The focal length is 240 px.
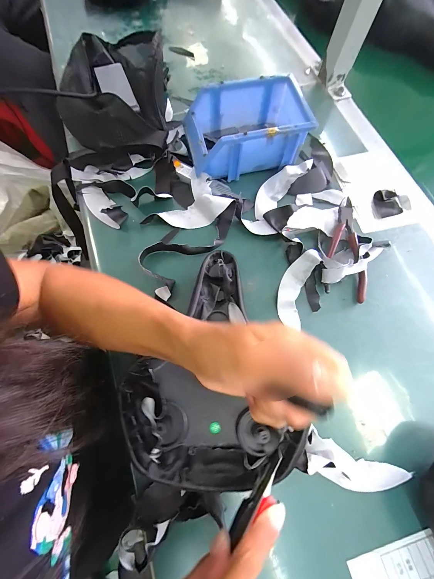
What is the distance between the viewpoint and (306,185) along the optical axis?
0.384 metres

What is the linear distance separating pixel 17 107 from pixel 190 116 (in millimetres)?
905

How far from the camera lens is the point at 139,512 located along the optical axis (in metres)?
0.241

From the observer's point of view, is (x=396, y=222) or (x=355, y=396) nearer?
(x=355, y=396)

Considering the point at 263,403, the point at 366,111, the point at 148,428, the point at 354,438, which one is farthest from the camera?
the point at 366,111

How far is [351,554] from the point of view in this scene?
242mm

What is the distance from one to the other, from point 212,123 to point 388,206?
0.321 meters

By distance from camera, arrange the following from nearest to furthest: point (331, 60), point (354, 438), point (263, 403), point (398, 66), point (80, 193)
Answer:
point (263, 403), point (354, 438), point (80, 193), point (331, 60), point (398, 66)

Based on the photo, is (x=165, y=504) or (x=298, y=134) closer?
(x=165, y=504)

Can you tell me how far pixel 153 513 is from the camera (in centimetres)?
23.9

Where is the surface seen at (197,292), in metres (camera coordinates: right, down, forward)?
(-0.022, 0.003, 0.279)

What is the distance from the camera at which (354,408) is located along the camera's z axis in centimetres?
28.5

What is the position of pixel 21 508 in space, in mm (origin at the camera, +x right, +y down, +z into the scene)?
(-109, 122, 133)

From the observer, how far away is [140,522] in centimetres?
23.8

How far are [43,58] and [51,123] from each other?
176 millimetres

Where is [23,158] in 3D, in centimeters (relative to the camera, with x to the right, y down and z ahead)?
(-84.2, -57.1, 103.5)

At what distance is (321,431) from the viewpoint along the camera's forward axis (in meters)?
0.275

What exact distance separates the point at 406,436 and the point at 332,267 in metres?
0.212

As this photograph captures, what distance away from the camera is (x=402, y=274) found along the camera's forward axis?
0.346 metres

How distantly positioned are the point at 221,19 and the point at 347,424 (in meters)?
1.019

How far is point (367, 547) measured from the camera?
0.245m

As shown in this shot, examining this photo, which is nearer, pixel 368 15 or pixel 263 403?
pixel 263 403

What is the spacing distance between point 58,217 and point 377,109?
1031 mm
